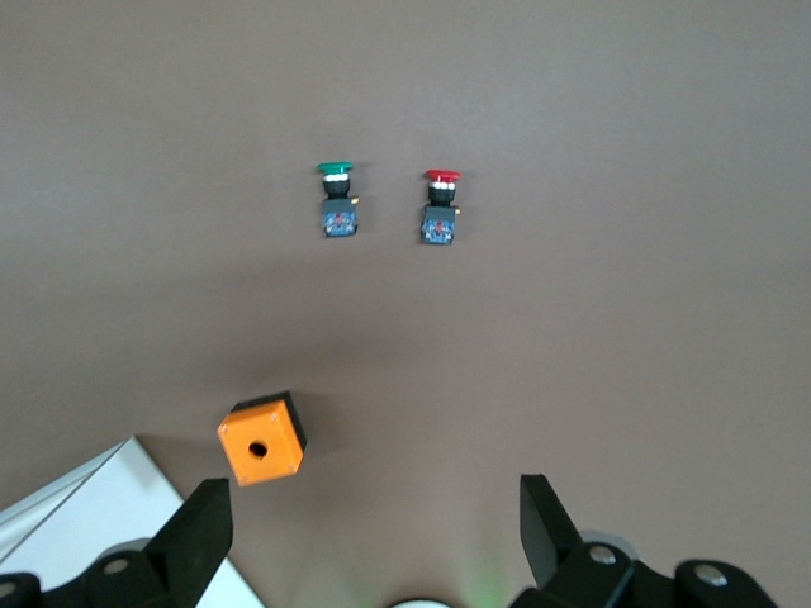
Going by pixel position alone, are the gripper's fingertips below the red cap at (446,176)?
Yes.
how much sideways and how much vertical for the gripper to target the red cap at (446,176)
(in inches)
2.2 in to the right and 6.1 in up, roughly.
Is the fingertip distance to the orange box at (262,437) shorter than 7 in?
no
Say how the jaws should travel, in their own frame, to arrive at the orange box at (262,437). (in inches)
In the end effector's own frame, reaching the orange box at (262,437) takes a move of 5.9 in to the left, 5.3 in down and 14.9 in forward.
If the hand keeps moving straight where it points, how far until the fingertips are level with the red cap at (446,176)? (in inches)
About 14.9 in.
